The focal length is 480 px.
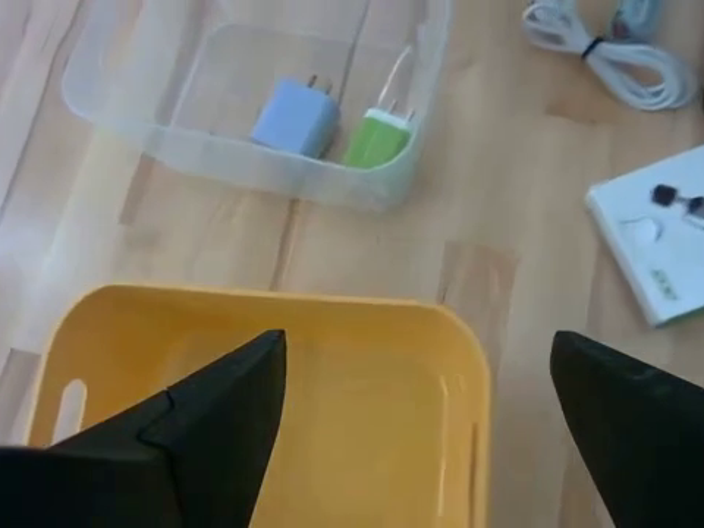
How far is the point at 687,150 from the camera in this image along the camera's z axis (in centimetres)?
27.9

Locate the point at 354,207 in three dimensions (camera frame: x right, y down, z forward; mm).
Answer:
(2, -36, 302)

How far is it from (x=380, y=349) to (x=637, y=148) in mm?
201

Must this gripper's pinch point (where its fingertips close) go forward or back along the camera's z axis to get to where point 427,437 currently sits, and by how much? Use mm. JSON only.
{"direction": "forward", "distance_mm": 156}

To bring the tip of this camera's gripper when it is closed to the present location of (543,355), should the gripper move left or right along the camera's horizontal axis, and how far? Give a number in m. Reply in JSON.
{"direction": "right", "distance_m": 0.094}

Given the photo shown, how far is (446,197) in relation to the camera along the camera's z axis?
298 millimetres

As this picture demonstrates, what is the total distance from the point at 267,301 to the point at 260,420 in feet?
0.46

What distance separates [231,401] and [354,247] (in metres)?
0.23

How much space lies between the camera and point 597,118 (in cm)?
29.3

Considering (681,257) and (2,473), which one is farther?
(681,257)

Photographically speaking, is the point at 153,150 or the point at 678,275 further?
the point at 153,150

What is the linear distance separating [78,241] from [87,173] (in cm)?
5.0

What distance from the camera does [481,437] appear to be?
0.629 ft

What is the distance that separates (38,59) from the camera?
379mm

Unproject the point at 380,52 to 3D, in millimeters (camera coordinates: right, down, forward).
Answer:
(20, -147, 330)

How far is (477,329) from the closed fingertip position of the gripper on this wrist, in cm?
17.8

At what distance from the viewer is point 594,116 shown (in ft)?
0.96

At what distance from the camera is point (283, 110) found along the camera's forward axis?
0.30 metres

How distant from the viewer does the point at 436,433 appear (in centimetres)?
26.4

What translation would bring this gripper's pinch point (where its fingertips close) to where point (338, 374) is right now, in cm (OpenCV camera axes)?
(-2.4, 4.5, 17.2)

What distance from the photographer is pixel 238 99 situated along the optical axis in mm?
341

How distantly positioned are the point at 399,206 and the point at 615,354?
0.22 meters

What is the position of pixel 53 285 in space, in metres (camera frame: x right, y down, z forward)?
(-0.202, 0.015, 0.330)

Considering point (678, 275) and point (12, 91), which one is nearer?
point (678, 275)

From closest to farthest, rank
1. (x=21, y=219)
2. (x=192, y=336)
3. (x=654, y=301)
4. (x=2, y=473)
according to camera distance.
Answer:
(x=2, y=473), (x=654, y=301), (x=192, y=336), (x=21, y=219)

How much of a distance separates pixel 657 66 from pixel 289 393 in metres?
0.30

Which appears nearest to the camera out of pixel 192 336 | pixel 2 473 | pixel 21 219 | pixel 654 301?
pixel 2 473
